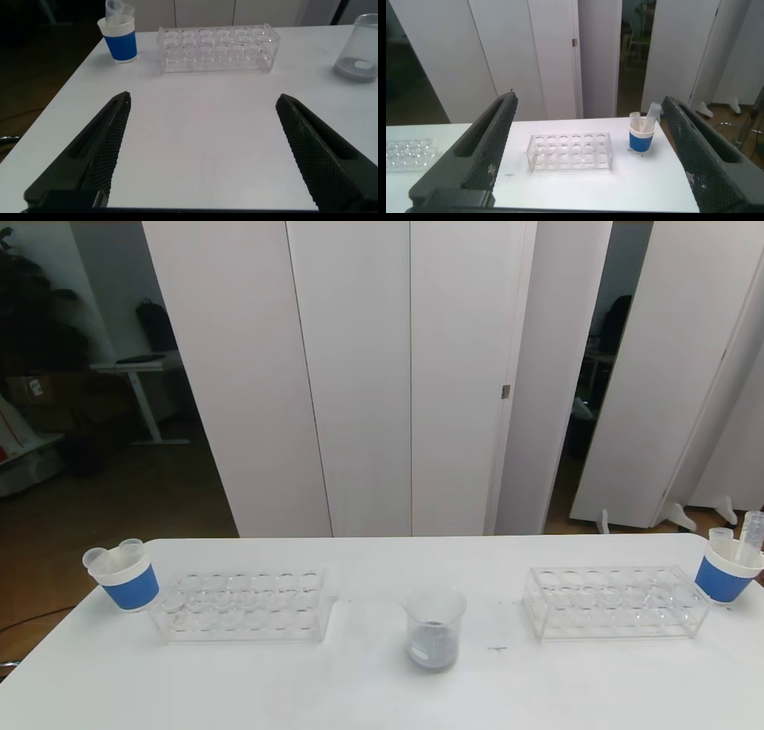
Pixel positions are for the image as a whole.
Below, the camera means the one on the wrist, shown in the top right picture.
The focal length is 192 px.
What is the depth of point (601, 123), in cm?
72.9
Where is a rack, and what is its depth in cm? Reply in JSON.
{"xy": [570, 152], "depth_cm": 53.7}
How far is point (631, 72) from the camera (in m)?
2.743
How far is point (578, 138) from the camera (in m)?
0.569
